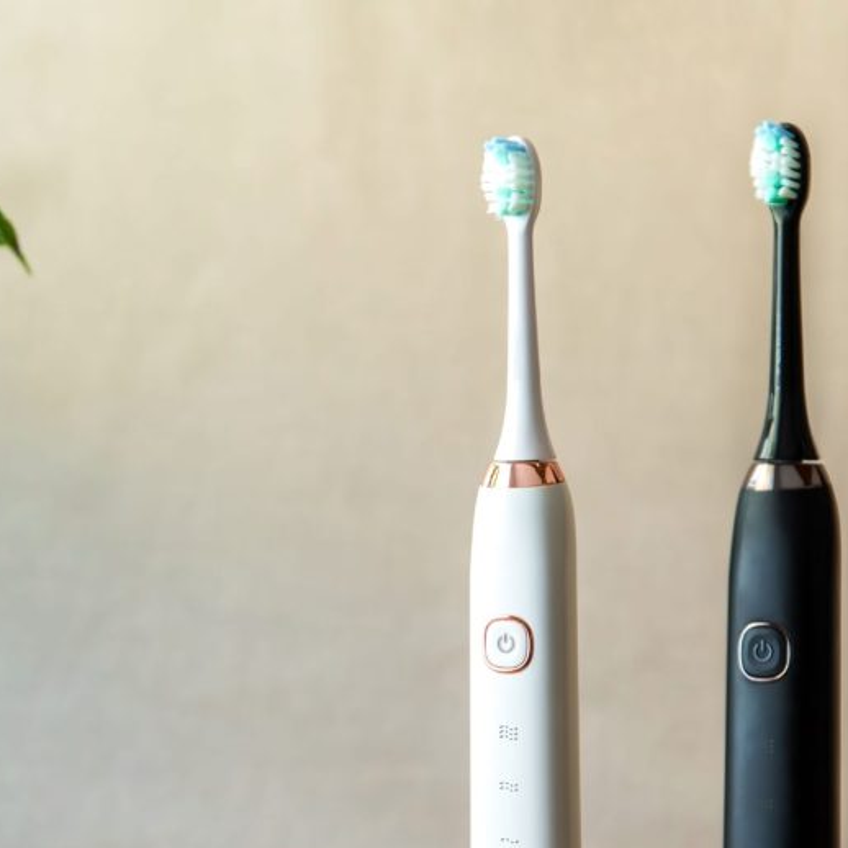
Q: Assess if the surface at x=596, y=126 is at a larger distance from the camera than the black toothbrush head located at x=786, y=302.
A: yes
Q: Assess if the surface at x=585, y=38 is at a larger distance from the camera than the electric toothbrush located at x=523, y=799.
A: yes
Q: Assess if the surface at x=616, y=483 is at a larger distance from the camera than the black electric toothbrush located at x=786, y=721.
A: yes
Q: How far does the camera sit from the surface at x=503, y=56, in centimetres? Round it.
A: 94cm
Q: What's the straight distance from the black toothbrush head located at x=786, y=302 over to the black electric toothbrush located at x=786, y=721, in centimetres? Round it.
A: 10cm
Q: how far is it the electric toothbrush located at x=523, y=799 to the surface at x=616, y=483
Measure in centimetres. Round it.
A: 27cm
